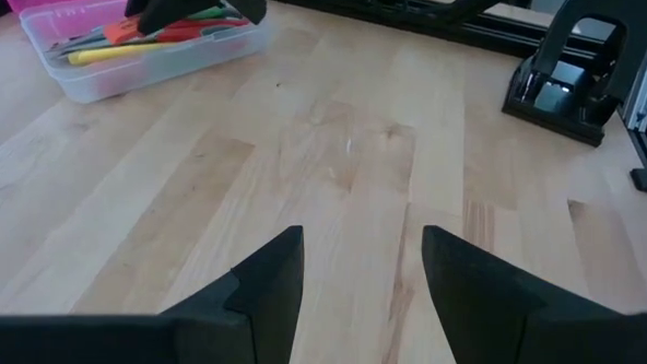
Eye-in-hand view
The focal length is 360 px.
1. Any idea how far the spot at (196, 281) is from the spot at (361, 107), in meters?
0.231 meters
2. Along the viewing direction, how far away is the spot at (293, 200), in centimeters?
28.1 centimeters
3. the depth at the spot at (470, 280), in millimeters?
76 millimeters
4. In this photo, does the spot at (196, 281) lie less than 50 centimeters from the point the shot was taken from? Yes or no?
yes
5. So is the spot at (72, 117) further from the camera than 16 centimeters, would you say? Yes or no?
yes
